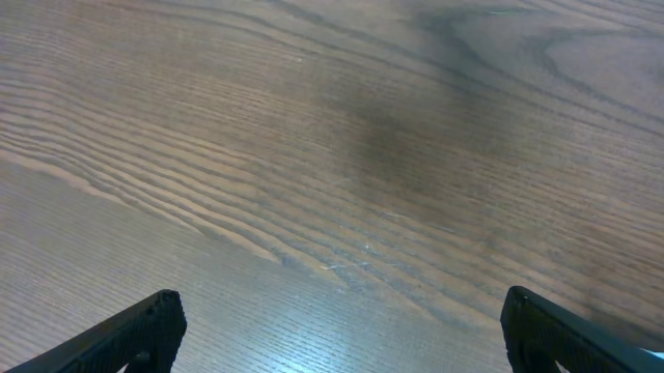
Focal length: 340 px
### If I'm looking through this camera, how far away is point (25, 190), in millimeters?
324 millimetres

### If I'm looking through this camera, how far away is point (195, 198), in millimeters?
303 millimetres

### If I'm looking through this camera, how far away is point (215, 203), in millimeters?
300 millimetres

